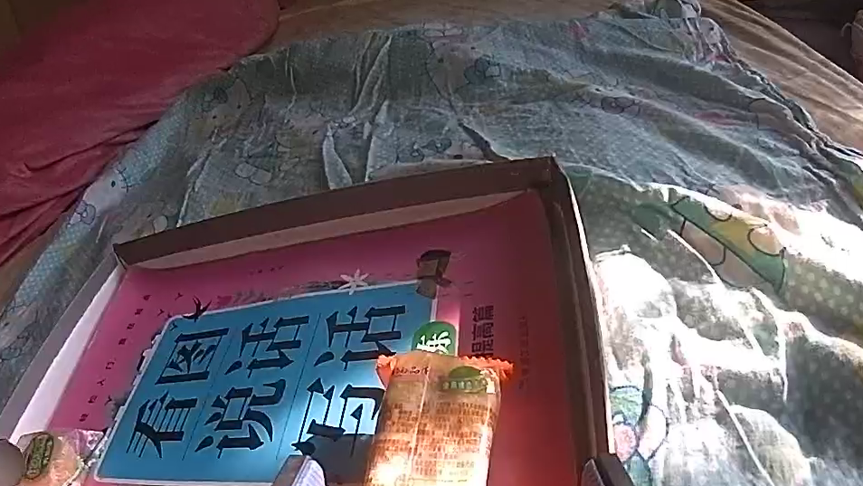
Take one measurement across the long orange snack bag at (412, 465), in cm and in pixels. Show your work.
Real size ~ 3.6 cm
Edge pixels: (369, 462), (487, 472)
Apparent size = sqrt((487 - 369)**2 + (472 - 462)**2) = 118 px
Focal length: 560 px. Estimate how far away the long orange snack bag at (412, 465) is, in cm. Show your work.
Depth = focal length * real size / apparent size = 560 * 3.6 / 118 = 17.1 cm
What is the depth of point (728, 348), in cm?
20.2
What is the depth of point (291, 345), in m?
0.26
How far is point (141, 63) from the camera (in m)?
0.69
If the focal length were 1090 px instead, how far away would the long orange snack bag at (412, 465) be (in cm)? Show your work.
Depth = focal length * real size / apparent size = 1090 * 3.6 / 118 = 33.3 cm
